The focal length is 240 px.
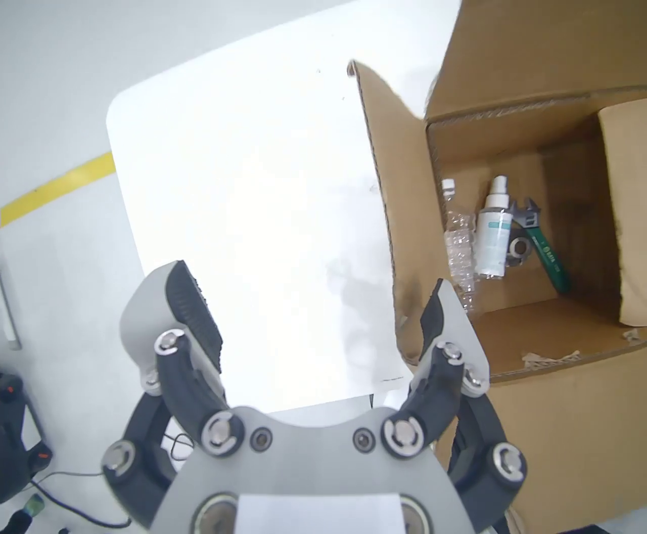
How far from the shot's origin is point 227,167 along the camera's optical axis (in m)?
0.377

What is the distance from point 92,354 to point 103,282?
36.3 cm

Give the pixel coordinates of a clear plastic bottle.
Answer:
(461, 247)

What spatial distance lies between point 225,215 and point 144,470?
36.6cm

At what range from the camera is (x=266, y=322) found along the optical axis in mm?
393

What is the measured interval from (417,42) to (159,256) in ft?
1.715

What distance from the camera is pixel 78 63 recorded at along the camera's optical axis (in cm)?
100.3

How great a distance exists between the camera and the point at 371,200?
359 millimetres

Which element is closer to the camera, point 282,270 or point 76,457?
point 282,270

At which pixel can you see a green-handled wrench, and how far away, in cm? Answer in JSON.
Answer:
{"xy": [544, 252], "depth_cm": 32.7}

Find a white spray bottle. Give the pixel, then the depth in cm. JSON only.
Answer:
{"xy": [493, 233], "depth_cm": 31.1}

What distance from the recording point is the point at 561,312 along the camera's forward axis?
28.5 cm

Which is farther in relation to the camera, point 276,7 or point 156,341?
point 276,7

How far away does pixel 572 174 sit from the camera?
0.312 m

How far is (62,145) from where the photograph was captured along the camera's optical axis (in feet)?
3.415

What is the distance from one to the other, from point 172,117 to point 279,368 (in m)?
0.448

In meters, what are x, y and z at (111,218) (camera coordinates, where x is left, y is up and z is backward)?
(0.909, 0.229, -1.039)

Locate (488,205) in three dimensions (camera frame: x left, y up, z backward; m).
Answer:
(-0.235, 0.088, -0.318)

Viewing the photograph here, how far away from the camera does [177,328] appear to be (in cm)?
8.3
